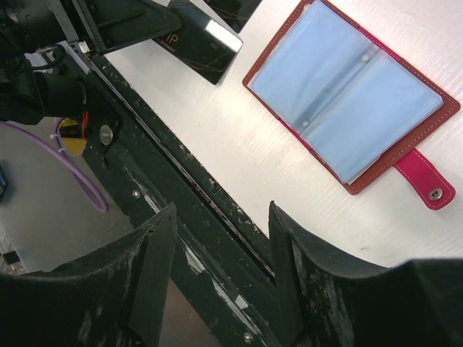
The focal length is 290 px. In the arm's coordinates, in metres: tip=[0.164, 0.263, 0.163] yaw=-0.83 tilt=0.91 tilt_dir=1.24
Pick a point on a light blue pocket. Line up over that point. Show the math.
Light blue pocket: at (338, 90)
Going straight down, the gripper lands at: (308, 180)
Error right in the image ≈ 0.028 m
Error up in the image ≈ 0.081 m
Image right, in the arm's axes = (cos(yaw), sin(yaw)) = (cos(-0.83), sin(-0.83)) = (0.675, -0.738)
Image up, in the arm's axes = (-sin(yaw), cos(yaw)) = (0.738, 0.675)
Move = error right · image right + error up · image up = 0.028 · (0.675, -0.738) + 0.081 · (0.738, 0.675) = (0.079, 0.034) m
Target = tip + move = (0.164, 0.263) + (0.079, 0.034) = (0.243, 0.297) m
Length of the move = √(0.079² + 0.034²) = 0.086 m
Lined up already (within 0.02 m)? 0.086 ≥ 0.02, so no
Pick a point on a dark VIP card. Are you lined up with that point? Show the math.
Dark VIP card: at (203, 43)
Going straight down, the gripper lands at: (308, 180)
Error right in the image ≈ -0.116 m
Error up in the image ≈ 0.146 m
Image right, in the arm's axes = (cos(yaw), sin(yaw)) = (cos(-0.83), sin(-0.83)) = (0.675, -0.738)
Image up, in the arm's axes = (-sin(yaw), cos(yaw)) = (0.738, 0.675)
Move = error right · image right + error up · image up = -0.116 · (0.675, -0.738) + 0.146 · (0.738, 0.675) = (0.029, 0.184) m
Target = tip + move = (0.164, 0.263) + (0.029, 0.184) = (0.193, 0.447) m
Length of the move = √(0.029² + 0.184²) = 0.186 m
Lined up (within 0.02 m)? 0.186 ≥ 0.02, so no
